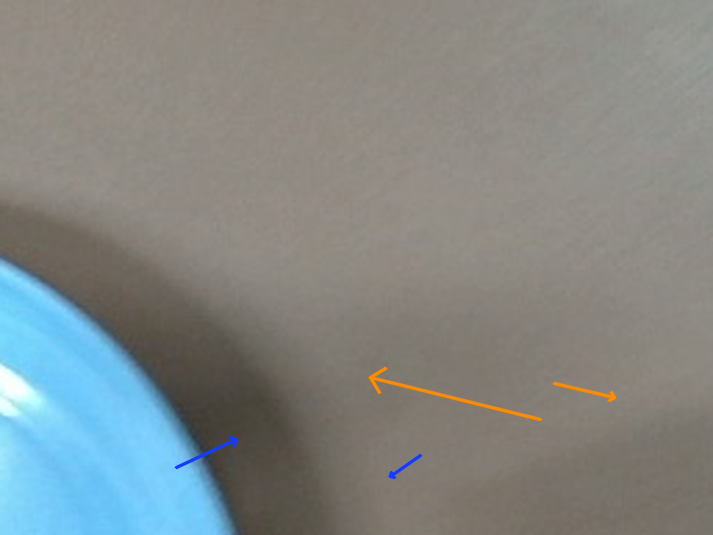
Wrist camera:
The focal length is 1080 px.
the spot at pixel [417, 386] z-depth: 9.4 inches
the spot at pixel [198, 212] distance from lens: 9.6 inches
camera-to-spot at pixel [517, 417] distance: 9.3 inches
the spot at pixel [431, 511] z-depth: 9.5 inches
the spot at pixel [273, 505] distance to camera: 9.6 inches
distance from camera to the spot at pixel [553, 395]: 9.3 inches
